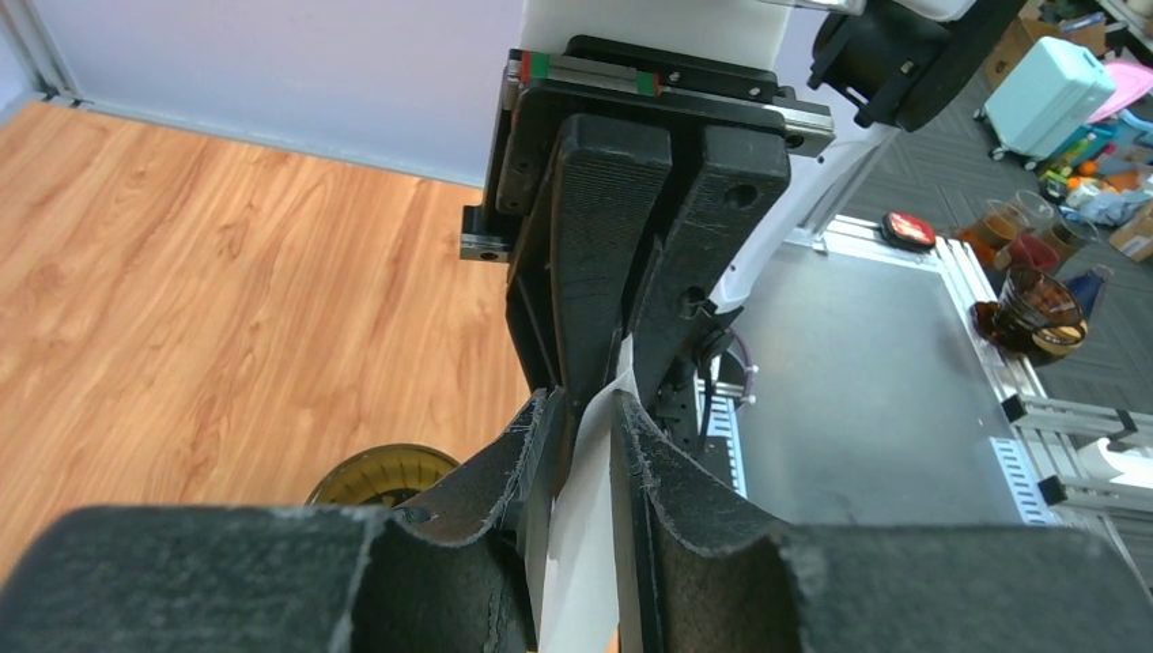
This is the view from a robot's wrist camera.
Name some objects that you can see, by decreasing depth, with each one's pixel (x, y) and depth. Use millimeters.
clear plastic bag: [1108, 208], 2850 mm
light blue suitcase: [1058, 85], 2826 mm
red black tape measure: [902, 230], 906 mm
brown glass cup: [1034, 312], 788 mm
amber glass bowl: [388, 475], 367 mm

